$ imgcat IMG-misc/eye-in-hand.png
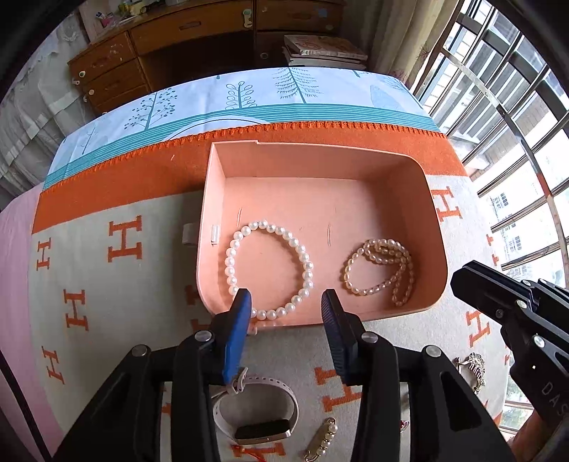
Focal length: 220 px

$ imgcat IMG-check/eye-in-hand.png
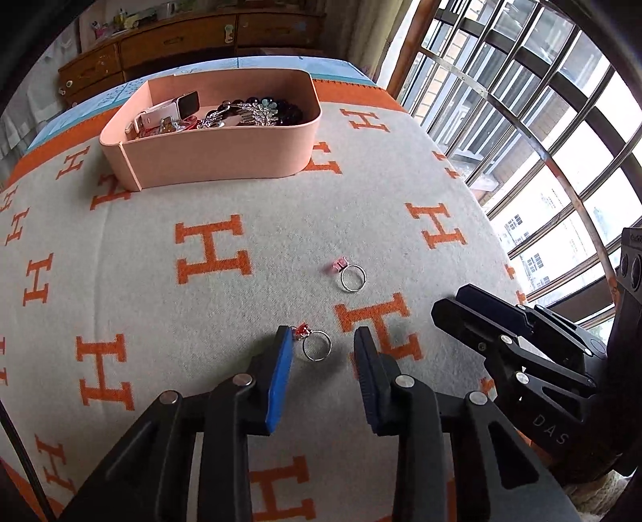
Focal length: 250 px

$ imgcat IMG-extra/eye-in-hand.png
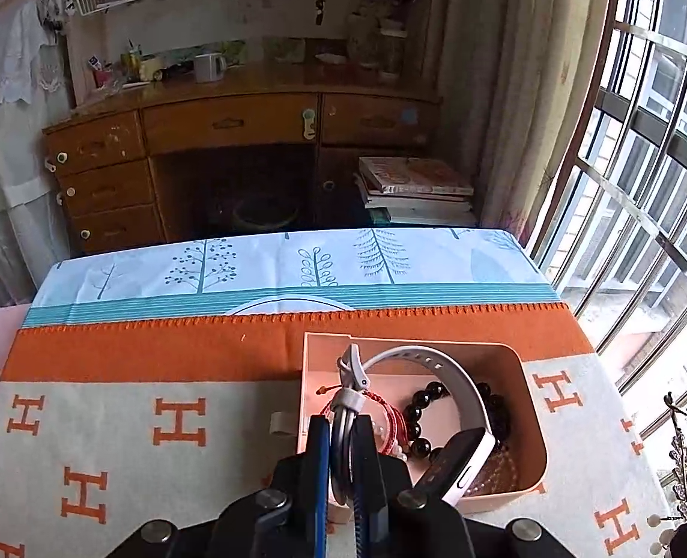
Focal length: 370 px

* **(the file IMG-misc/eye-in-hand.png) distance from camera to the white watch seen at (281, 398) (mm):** 140
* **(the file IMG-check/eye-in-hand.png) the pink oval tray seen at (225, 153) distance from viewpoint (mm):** 143
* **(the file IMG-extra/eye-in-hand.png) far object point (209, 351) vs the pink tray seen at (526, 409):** point (209, 351)
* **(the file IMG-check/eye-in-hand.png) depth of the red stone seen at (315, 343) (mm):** 130
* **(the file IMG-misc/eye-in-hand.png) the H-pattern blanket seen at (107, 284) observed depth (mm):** 157
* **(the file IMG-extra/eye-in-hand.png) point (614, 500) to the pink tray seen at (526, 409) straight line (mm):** 138
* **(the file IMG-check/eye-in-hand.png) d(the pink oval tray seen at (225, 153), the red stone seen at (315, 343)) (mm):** 134
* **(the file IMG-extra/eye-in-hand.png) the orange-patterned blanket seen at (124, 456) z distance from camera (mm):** 229
